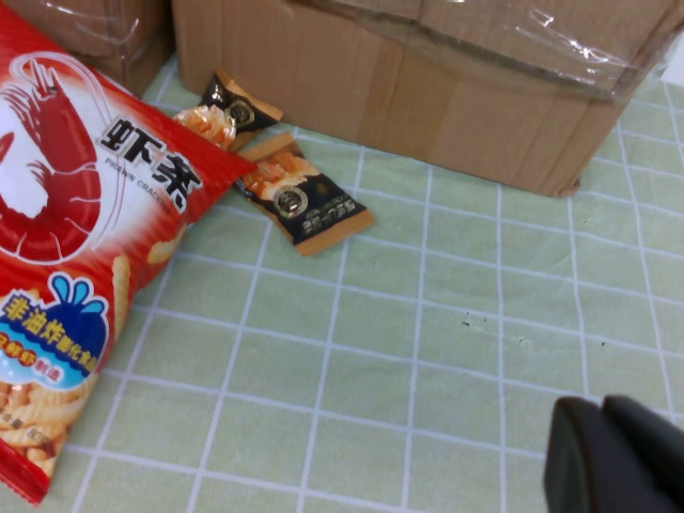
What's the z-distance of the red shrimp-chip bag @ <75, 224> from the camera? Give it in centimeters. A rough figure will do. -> 29 cm from the camera.
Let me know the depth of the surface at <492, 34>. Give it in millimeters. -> Close to 352 mm.
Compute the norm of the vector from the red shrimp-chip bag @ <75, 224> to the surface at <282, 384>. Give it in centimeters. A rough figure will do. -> About 13 cm.
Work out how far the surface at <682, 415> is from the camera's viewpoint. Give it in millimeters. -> Roughly 360 mm from the viewpoint.
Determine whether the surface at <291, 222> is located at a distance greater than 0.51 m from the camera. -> Nope.
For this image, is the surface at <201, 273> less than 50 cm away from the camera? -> Yep.
